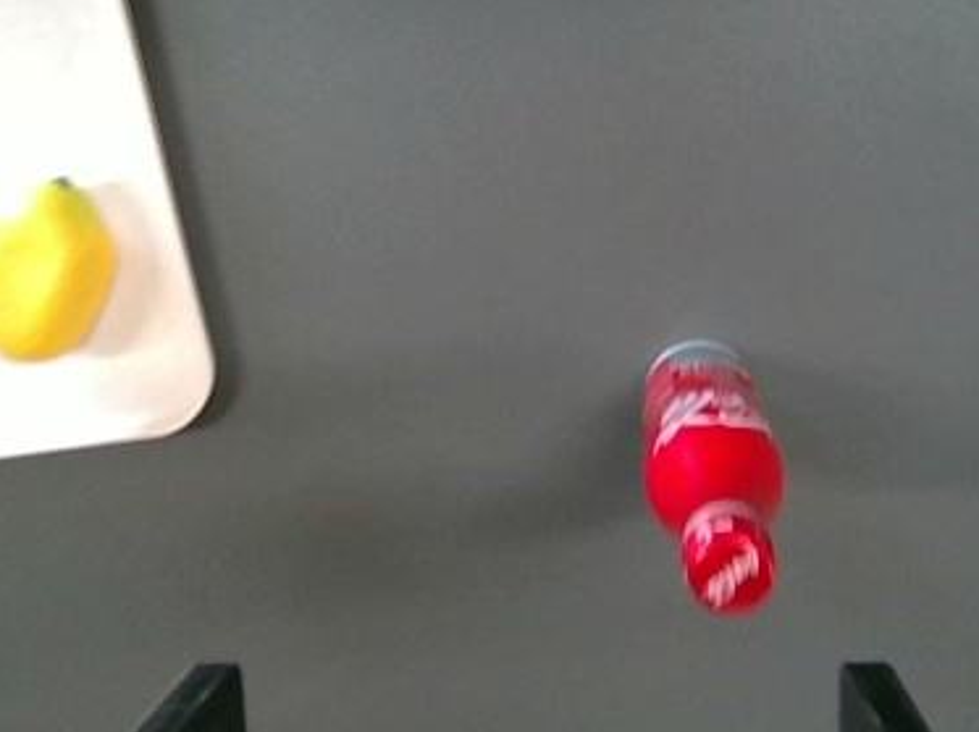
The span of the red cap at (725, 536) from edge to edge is 26 millimeters.
